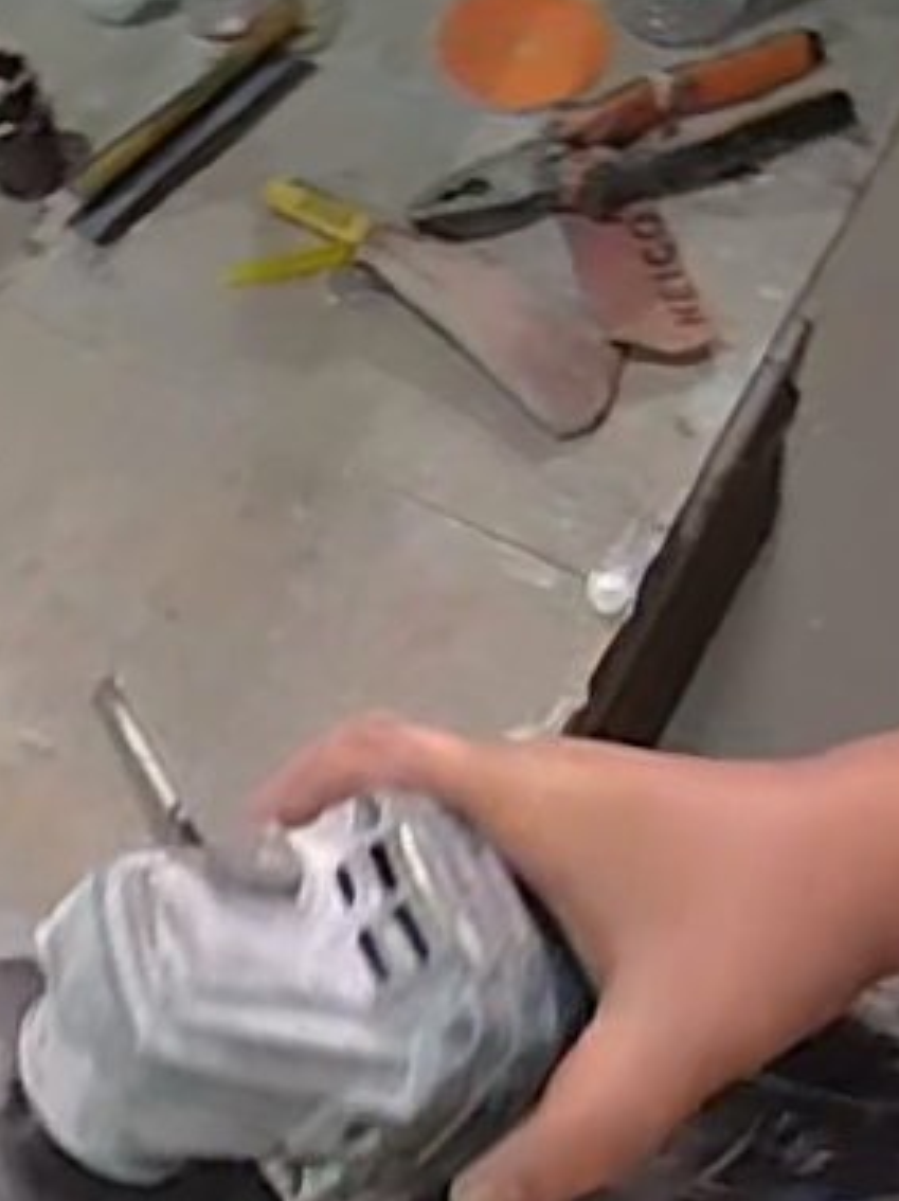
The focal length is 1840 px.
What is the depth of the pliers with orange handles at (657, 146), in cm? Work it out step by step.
Edge pixels: (407, 225), (835, 79)
Actual size: about 20.0 cm
Size in the image = sqrt((835 - 407)^2 + (225 - 79)^2) = 452 px
Depth = focal length * actual size / size in the image = 1840 * 20.0 / 452 = 81.4 cm
